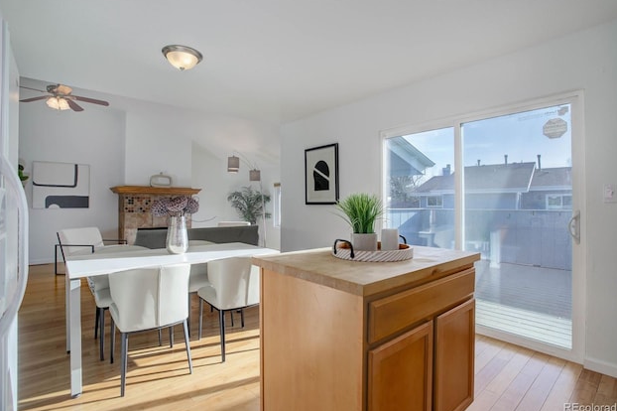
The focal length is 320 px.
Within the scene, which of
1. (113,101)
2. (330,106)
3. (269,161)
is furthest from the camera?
(269,161)

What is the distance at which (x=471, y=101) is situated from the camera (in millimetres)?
2802

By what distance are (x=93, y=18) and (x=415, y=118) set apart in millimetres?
2772

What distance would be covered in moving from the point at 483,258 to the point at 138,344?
10.1 feet

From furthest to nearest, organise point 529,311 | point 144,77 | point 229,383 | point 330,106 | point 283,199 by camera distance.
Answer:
point 283,199, point 330,106, point 144,77, point 529,311, point 229,383

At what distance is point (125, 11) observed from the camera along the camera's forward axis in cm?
201

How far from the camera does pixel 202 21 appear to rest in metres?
2.12

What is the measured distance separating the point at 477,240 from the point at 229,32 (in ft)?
8.72

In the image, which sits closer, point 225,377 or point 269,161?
point 225,377

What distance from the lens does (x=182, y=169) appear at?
7.79 metres

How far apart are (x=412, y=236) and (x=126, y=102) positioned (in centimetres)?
614

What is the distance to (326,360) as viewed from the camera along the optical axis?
1.13 m

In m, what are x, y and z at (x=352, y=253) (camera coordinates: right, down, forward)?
(0.19, 0.21, 1.38)

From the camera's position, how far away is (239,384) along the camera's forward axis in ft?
6.76

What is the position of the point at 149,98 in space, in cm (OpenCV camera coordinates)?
(-187, -126, 373)

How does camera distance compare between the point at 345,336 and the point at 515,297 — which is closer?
the point at 345,336

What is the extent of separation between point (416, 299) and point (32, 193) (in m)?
7.69

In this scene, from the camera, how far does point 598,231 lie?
215 cm

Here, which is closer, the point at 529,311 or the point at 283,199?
the point at 529,311

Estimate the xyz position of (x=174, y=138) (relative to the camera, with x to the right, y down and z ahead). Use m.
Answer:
(-3.25, -1.62, 7.68)

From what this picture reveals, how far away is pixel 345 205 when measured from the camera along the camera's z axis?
4.91ft

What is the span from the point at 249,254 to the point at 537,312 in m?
2.39

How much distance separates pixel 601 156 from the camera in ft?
6.99
